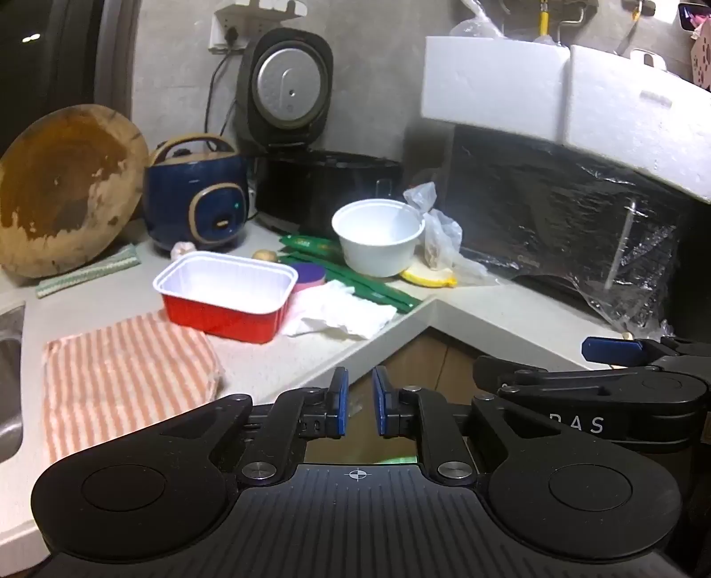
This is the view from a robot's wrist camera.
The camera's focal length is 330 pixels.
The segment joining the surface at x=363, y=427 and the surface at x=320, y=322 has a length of 23.4 cm.
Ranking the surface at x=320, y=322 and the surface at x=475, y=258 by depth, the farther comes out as the surface at x=475, y=258.
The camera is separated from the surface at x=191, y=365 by 31.9 cm.
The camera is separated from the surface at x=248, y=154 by 76.2 cm.
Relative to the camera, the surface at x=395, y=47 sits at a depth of 68.5 cm.
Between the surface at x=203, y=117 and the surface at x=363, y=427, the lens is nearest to the surface at x=363, y=427.
